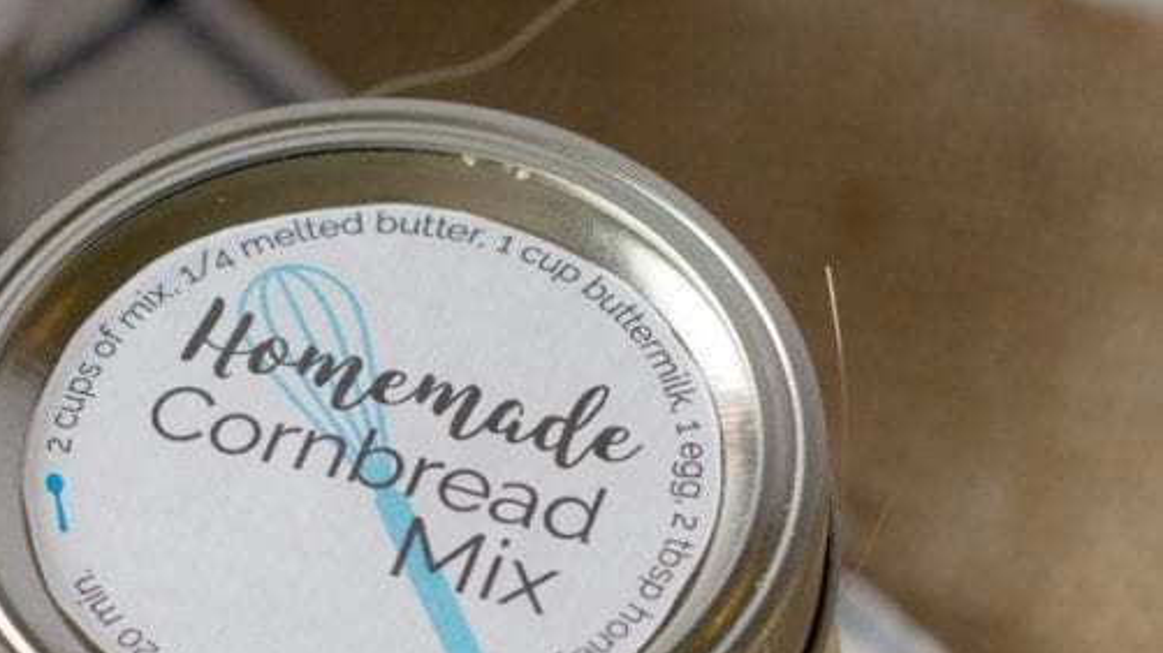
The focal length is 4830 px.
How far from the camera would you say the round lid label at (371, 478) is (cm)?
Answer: 48.4 centimeters.
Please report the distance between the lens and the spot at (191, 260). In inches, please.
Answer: 19.6 inches.
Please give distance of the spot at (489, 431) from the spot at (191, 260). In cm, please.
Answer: 3.8 centimeters.
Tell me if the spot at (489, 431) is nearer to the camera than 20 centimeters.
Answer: No.
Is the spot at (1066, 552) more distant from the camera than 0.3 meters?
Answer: Yes.
